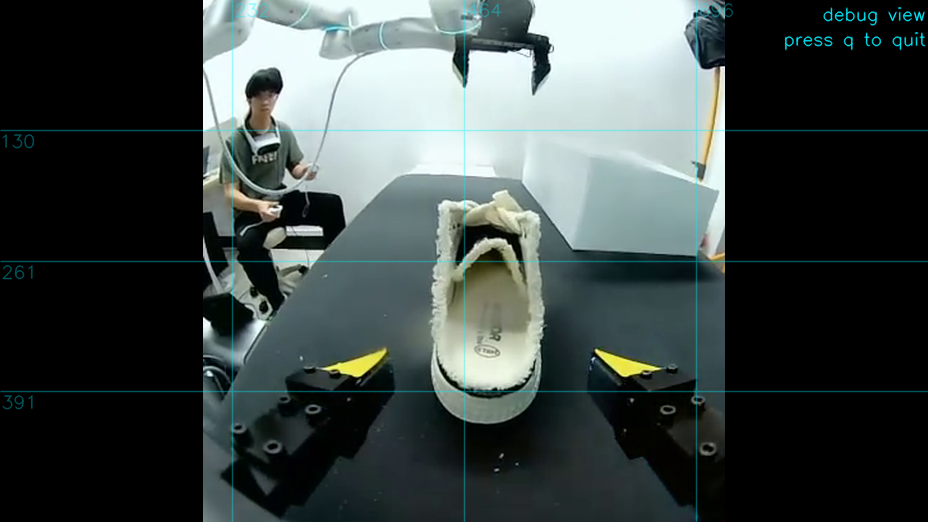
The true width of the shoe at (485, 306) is 7.8 cm.
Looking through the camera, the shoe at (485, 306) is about 19.6 cm away.
